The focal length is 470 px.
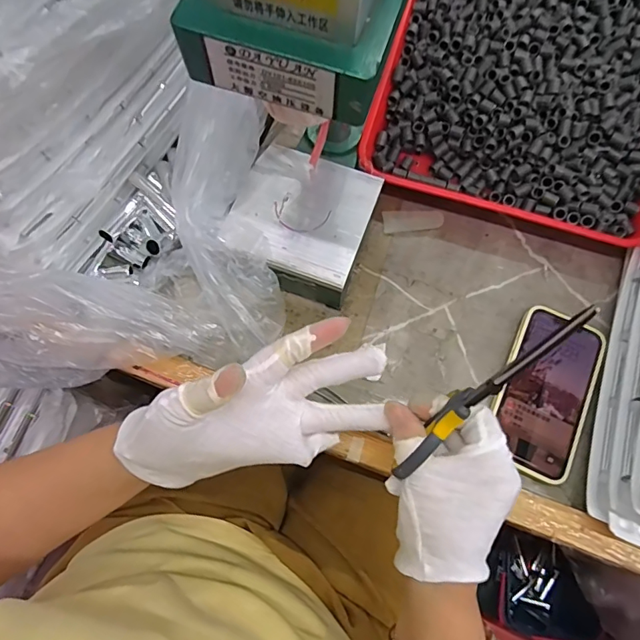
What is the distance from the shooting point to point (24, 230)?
37.1cm

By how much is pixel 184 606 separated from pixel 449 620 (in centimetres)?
17.5

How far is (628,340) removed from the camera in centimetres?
40.9

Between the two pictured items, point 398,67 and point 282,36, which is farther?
point 398,67

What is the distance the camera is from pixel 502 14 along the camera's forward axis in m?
0.471

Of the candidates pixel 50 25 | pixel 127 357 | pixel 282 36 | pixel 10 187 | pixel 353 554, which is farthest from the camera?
pixel 353 554

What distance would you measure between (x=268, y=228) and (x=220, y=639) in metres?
0.309

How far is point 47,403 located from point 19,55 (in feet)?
1.213

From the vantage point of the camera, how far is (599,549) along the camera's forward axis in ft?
1.224

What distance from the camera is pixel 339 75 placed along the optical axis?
0.216 meters

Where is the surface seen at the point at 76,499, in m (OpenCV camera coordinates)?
(-0.163, 0.120, 0.316)

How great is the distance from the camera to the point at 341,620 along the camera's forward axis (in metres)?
0.402

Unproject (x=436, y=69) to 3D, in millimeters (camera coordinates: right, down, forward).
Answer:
(117, -251, 472)

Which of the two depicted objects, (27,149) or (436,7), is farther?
(436,7)

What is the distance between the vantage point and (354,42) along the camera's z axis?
0.707ft

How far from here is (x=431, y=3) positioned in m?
0.483

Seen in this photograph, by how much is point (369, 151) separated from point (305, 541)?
390mm

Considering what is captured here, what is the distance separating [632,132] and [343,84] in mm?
374

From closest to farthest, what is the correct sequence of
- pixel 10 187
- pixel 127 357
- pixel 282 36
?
1. pixel 282 36
2. pixel 10 187
3. pixel 127 357

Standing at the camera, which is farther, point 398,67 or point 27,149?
point 398,67

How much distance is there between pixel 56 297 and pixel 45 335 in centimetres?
3.1

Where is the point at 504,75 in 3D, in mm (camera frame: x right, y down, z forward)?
(182, -241, 463)

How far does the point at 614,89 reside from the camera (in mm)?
455
